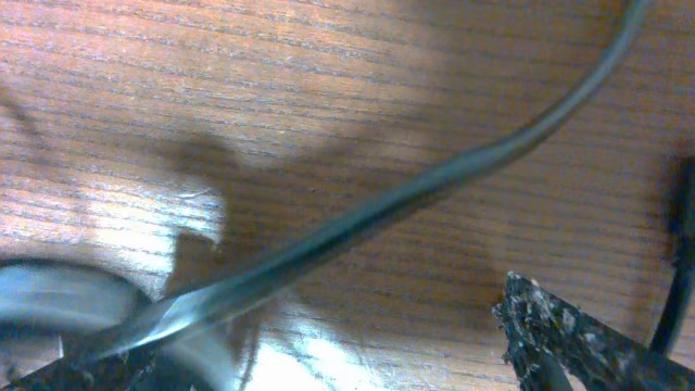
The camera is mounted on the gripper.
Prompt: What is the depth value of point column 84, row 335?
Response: 3.8 inches

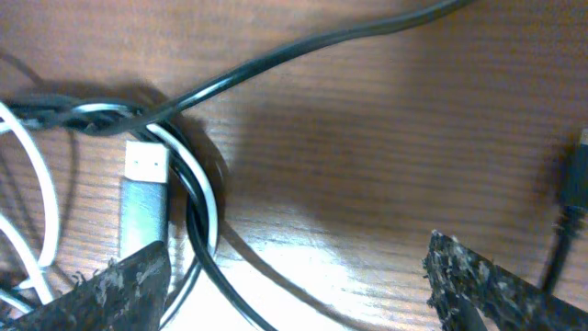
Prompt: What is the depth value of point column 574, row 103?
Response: 4.0 inches

